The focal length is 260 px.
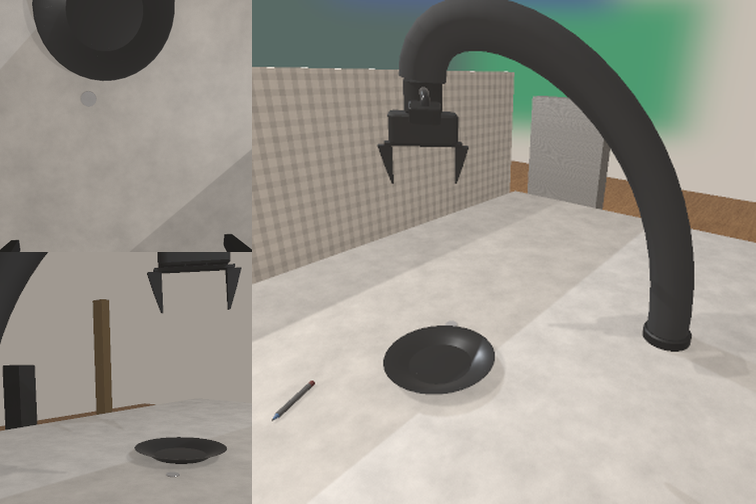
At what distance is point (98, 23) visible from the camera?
37.1 cm

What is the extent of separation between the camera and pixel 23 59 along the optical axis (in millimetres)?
383

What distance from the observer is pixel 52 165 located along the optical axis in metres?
0.430

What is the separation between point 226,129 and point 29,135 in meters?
0.316

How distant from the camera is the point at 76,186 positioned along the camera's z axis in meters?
0.443

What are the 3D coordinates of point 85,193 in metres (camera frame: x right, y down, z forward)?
(-0.070, 0.116, 0.447)

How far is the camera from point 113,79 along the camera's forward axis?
37.8 centimetres

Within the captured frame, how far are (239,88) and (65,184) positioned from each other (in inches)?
12.58

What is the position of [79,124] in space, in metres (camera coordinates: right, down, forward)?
(-0.074, -0.003, 0.414)

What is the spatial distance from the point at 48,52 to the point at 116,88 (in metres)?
0.113

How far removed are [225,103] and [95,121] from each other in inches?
8.11

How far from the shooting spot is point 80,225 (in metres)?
0.464

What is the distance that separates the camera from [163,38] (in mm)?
368

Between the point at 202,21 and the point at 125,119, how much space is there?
0.182 metres

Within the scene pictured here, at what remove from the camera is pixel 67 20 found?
36.8 cm

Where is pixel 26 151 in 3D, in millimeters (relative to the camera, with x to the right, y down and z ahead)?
(-161, 41, 421)

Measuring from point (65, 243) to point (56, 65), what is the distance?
1.024 feet

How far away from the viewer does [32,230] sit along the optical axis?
461 millimetres
